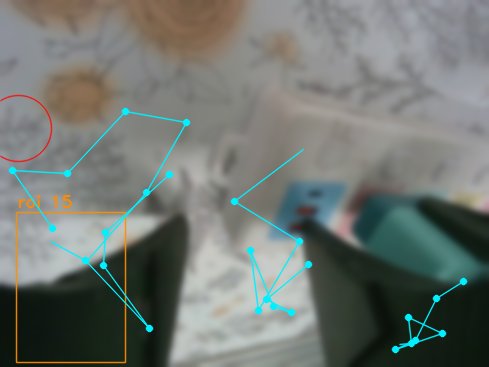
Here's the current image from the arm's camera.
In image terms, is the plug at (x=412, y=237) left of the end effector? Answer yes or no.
no

